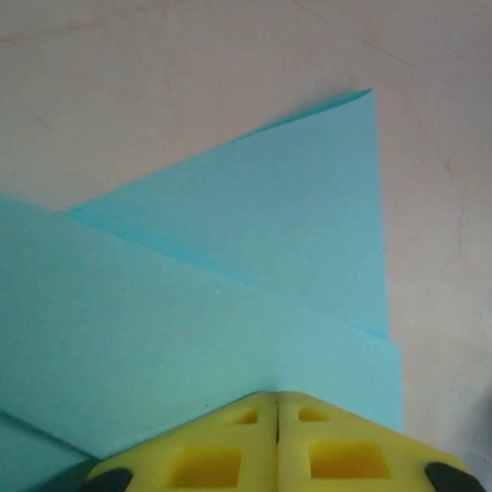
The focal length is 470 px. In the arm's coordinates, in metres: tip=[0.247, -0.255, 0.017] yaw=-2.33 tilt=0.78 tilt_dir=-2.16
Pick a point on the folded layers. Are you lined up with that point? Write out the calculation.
Folded layers: pixel (185, 291)
Going straight down, the gripper lands at: (271, 412)
Offset right in the image ≈ -0.018 m
Offset up in the image ≈ 0.033 m
Image right, in the arm's axes = (cos(yaw), sin(yaw)) = (cos(-2.33), sin(-2.33)) = (-0.688, -0.725)
Image up, in the arm's axes = (-sin(yaw), cos(yaw)) = (0.725, -0.688)
Move = offset right × image right + offset up × image up = -0.018 × (-0.688, -0.725) + 0.033 × (0.725, -0.688) = (0.036, -0.010) m
Goal = tip + move = (0.247, -0.255) + (0.036, -0.010) = (0.283, -0.265) m
Length of the move = √(0.036² + (-0.010)²) = 0.037 m
Lined up (within 0.02 m)? 0.037 ≥ 0.02, so no
